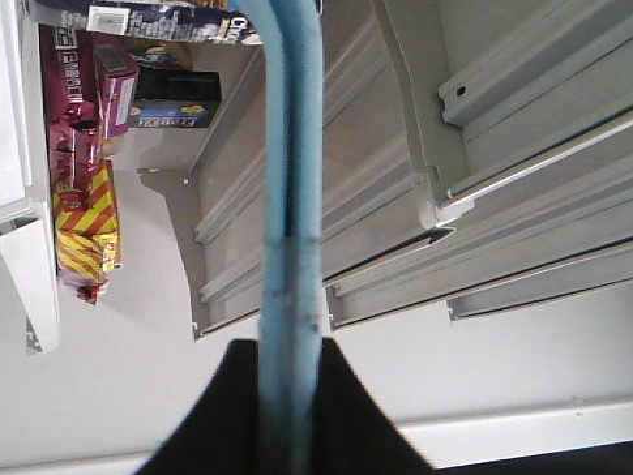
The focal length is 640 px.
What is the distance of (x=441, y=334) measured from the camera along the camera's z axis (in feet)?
5.11

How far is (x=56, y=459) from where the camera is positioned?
1.23 m

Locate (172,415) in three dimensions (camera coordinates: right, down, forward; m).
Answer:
(-0.297, 0.369, 1.338)

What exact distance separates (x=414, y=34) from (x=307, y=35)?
1.287 ft

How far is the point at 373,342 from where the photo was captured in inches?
59.08

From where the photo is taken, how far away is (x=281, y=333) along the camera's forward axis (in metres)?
0.10

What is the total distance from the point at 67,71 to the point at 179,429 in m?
0.48

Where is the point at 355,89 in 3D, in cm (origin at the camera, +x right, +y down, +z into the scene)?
(3.6, -13.4, 58.2)

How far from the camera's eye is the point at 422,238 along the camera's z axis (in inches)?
18.81

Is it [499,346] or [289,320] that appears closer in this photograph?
[289,320]

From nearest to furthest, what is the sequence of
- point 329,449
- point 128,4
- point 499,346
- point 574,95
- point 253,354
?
point 329,449
point 253,354
point 128,4
point 574,95
point 499,346

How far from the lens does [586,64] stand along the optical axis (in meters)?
0.35

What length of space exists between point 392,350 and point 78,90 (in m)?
1.15

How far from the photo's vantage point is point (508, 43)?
38.4 centimetres

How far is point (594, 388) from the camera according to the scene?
1670 mm

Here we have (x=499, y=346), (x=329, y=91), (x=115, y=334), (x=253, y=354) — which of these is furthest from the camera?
(x=499, y=346)

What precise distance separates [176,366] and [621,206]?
3.199 ft

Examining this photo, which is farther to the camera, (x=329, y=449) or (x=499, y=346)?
(x=499, y=346)

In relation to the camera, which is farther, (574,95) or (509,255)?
(509,255)

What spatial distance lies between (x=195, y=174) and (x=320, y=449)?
1.29 meters

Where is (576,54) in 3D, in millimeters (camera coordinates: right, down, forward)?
(140, -99, 356)

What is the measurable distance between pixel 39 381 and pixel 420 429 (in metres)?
0.83

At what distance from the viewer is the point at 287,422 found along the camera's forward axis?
91mm
